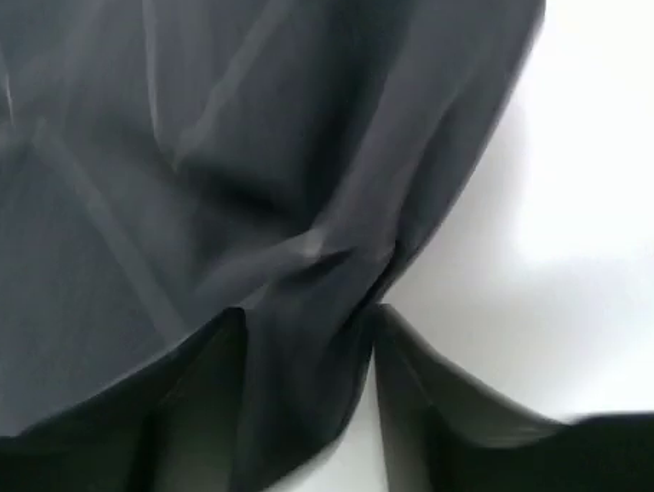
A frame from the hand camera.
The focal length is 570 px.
Prompt: What's the distance from my viewpoint to the spot at pixel (565, 22)? No need to be exact.
Response: The camera is separated from the spot at pixel (565, 22) by 0.27 m.

Prompt: What's the depth of the spot at pixel (472, 215) in this frame? No need to be exact.
Response: By my estimate, the spot at pixel (472, 215) is 0.29 m from the camera.

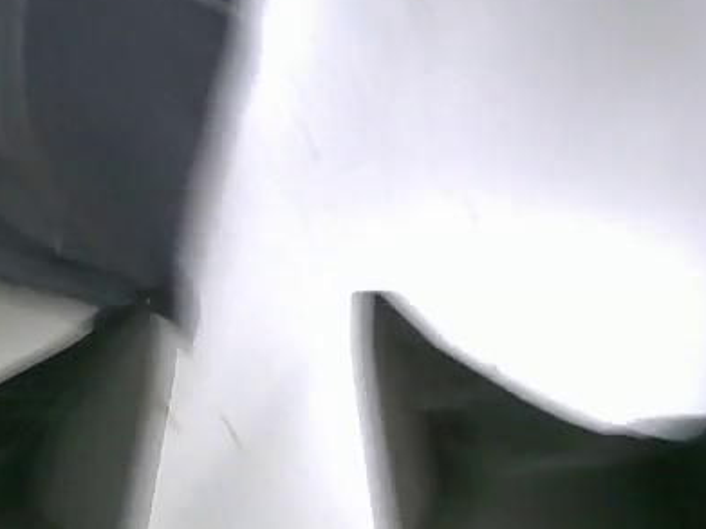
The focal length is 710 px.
Prompt: What's the distance from my viewpoint to the spot at pixel (15, 120)? No need to be exact.
Response: The camera is separated from the spot at pixel (15, 120) by 0.21 m.

Prompt: What's the depth of the spot at pixel (233, 302) in this frame? No need to be exact.
Response: By my estimate, the spot at pixel (233, 302) is 0.29 m from the camera.

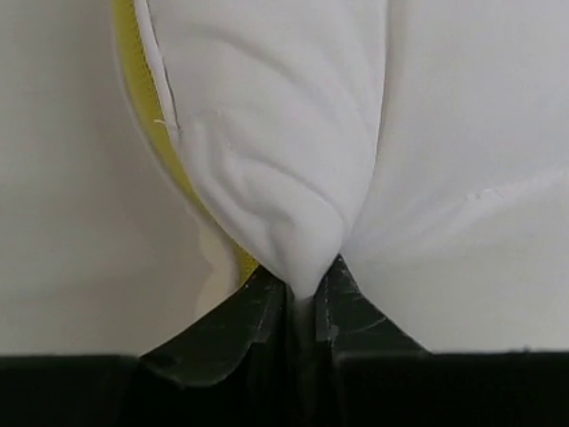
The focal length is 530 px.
Prompt: What's the distance from my viewpoint to the spot at pixel (388, 80)? No need to be exact.
Response: The camera is separated from the spot at pixel (388, 80) by 0.22 m.

Prompt: What's the depth of the spot at pixel (233, 213) in this frame? No need to be exact.
Response: By my estimate, the spot at pixel (233, 213) is 0.16 m from the camera.

